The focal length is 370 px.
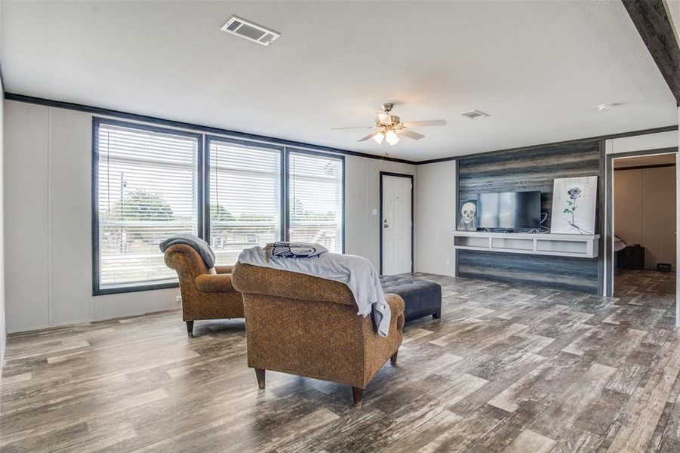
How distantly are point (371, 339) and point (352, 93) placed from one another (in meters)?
2.58

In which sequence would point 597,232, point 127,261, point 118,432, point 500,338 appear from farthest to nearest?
point 597,232
point 127,261
point 500,338
point 118,432

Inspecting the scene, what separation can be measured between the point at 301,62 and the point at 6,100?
10.6 feet

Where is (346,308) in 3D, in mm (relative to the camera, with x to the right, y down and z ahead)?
(41, 494, 2240)

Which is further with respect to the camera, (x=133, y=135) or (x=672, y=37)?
(x=133, y=135)

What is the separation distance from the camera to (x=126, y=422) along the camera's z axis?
2189 millimetres

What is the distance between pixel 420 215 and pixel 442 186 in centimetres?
82

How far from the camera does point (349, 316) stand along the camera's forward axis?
2248mm

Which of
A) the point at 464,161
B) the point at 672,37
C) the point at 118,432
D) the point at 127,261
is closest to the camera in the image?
the point at 118,432

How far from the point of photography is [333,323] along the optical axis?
2.29m

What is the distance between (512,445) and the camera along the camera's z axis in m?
1.95

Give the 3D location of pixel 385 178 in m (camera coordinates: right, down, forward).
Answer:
(0.94, -1.00, 7.74)

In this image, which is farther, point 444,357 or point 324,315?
point 444,357

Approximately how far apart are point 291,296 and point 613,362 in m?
2.78

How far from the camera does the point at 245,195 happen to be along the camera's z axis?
18.4 feet

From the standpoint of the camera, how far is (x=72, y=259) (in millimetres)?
4266

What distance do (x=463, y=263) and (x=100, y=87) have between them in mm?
6605

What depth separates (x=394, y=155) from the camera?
762 centimetres

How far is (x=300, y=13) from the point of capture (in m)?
2.39

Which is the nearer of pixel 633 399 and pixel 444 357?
pixel 633 399

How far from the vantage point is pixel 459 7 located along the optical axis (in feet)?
7.54

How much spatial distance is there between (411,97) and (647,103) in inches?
105

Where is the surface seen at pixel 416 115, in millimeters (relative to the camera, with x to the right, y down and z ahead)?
(952, -1377, 4598)
